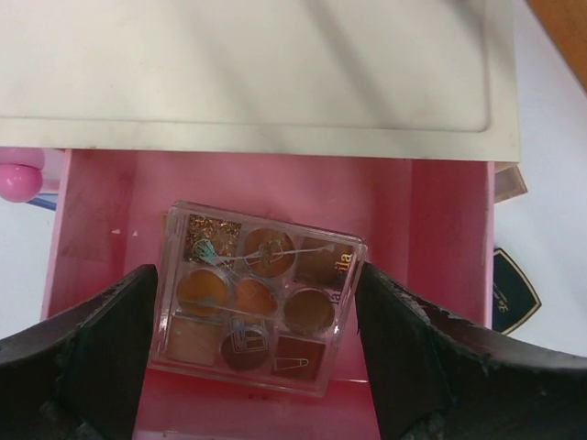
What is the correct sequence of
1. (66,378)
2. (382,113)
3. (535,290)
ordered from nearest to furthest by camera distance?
(66,378)
(382,113)
(535,290)

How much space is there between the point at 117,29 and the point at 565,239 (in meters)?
0.417

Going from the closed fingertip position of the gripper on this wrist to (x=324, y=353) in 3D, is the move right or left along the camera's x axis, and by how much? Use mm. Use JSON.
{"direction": "right", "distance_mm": 26}

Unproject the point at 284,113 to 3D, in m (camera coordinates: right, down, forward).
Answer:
(-0.003, -0.035, 0.132)

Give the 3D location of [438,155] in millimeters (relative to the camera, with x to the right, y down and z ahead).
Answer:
(48, -21, 135)

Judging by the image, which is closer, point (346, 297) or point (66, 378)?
point (66, 378)

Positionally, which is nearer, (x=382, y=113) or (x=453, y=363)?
(x=453, y=363)

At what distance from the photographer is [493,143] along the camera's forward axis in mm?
137

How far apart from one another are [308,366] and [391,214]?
88mm

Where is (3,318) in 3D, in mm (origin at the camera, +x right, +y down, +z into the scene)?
(-259, 88, 331)

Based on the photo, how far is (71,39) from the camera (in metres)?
0.129

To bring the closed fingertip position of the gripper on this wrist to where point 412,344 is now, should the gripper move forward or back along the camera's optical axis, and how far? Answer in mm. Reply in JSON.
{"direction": "back", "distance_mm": 55}

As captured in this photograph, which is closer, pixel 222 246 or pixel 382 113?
pixel 382 113

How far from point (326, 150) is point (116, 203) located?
101 millimetres

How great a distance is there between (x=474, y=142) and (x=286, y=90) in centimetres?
6.5

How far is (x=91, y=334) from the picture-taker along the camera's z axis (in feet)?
0.272

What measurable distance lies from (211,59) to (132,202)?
0.092 metres

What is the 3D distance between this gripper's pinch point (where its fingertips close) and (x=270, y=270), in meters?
0.022

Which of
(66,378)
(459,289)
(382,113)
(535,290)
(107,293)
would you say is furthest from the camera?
(535,290)

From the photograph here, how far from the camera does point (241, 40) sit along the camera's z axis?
0.135 m

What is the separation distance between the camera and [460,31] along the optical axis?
14.3cm

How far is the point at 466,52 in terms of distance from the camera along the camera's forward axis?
0.142 metres

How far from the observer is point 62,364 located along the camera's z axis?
70 mm

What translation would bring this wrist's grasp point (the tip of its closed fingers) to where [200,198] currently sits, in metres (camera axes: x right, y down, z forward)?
(-0.033, -0.030, 0.049)

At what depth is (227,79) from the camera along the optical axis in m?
0.132

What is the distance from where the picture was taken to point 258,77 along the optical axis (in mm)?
133

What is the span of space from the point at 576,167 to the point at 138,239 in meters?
0.412
